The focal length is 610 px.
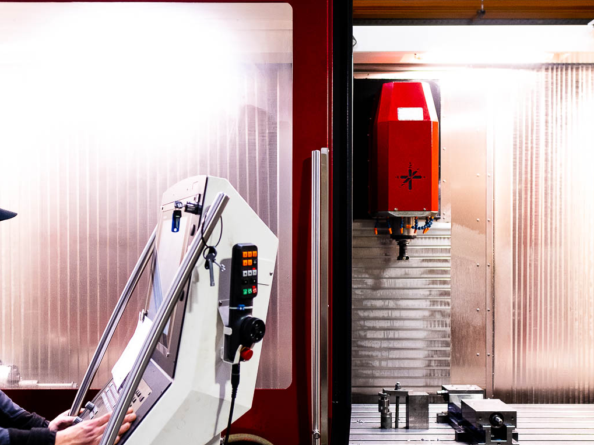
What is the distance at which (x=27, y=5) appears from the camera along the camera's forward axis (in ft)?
7.25

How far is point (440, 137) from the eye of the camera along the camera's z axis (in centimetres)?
330

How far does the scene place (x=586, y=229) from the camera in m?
3.23

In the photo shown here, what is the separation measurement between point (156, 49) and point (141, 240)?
2.29ft

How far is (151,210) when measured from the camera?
7.25ft

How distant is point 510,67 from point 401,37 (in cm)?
66

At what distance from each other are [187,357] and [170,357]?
7 cm

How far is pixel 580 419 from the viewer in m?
2.88

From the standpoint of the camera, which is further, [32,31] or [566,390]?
[566,390]

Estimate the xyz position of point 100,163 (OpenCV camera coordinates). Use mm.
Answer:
(-724, -213, 2214)

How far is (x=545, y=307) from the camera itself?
3223 mm

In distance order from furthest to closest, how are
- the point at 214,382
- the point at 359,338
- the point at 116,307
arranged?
the point at 359,338 → the point at 116,307 → the point at 214,382

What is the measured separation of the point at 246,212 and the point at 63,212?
2.94 ft

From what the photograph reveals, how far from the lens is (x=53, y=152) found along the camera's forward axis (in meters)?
2.21

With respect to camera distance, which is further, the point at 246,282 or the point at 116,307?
the point at 116,307

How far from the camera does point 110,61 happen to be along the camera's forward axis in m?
2.23

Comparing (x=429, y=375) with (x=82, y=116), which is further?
(x=429, y=375)

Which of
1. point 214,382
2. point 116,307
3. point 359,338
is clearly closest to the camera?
point 214,382

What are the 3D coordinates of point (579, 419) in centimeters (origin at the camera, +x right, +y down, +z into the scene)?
(132, 93, 287)

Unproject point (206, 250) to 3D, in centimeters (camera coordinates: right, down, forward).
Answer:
(-24, 8, 159)

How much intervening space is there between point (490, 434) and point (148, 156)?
1.72 meters

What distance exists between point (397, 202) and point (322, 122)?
30.2 inches

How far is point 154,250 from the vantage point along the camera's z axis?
6.66ft
